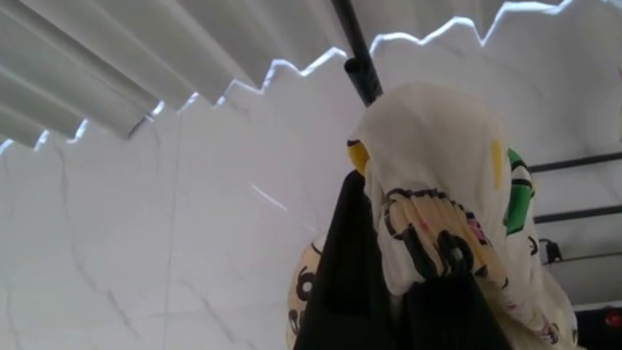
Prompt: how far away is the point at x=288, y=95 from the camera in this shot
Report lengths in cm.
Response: 146.5 cm.

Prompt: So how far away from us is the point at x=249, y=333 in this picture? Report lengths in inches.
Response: 48.2 in.

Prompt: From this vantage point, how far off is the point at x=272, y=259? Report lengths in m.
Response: 1.280 m.

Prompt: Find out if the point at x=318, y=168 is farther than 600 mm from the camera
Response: Yep.

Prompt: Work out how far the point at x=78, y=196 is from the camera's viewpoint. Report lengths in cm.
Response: 160.9 cm.

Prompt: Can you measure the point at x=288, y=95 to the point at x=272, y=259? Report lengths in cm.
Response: 54.2 cm.

